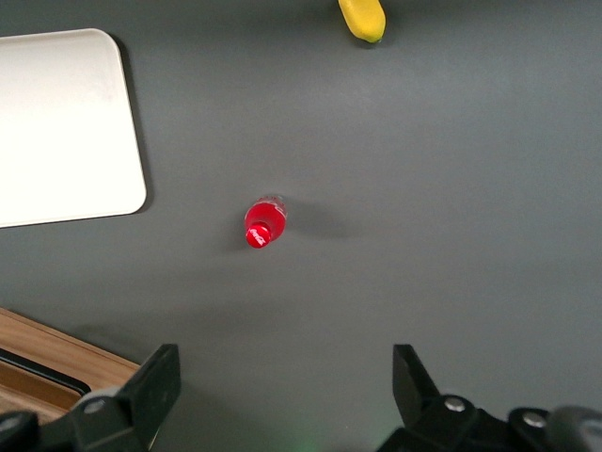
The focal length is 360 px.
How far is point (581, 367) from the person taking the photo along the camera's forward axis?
0.658m

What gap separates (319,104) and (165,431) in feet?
2.072

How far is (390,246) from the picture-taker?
60.0 centimetres

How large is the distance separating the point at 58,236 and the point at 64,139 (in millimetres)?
155

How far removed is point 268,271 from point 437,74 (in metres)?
0.407

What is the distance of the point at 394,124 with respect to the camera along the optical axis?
563 millimetres

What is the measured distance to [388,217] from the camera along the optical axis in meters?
0.591

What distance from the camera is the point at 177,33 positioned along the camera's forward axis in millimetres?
527

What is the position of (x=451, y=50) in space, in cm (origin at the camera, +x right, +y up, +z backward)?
(22.2, 26.6, -54.4)

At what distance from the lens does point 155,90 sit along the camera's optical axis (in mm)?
543

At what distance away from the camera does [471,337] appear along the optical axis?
638 millimetres

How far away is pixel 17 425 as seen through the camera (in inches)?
3.61

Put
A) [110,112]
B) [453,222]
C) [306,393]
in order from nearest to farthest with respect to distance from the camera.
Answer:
[110,112]
[453,222]
[306,393]

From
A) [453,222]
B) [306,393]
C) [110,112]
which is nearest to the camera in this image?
[110,112]

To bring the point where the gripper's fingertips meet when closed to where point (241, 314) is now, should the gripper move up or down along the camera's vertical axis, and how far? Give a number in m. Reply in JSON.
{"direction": "down", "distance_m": 0.097}

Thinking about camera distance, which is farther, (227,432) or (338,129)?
(227,432)

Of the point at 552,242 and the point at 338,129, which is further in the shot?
the point at 552,242

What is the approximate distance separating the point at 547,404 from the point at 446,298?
11.83 inches

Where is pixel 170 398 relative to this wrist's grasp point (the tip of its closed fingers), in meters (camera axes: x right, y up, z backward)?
(-0.041, -0.011, 0.021)

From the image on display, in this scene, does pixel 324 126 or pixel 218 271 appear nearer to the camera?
pixel 324 126

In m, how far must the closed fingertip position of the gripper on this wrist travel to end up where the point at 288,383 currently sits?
0.538

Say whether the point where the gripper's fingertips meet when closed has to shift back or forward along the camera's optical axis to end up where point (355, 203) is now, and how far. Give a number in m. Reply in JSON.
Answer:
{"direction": "forward", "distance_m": 0.430}

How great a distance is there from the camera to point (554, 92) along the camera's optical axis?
562mm

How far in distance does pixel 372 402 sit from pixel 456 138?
481 millimetres

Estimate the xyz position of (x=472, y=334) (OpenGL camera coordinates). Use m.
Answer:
(0.296, -0.191, -0.637)

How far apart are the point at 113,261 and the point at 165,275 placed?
8.6 cm

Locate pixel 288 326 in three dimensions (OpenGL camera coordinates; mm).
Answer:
(-29, -171, -622)
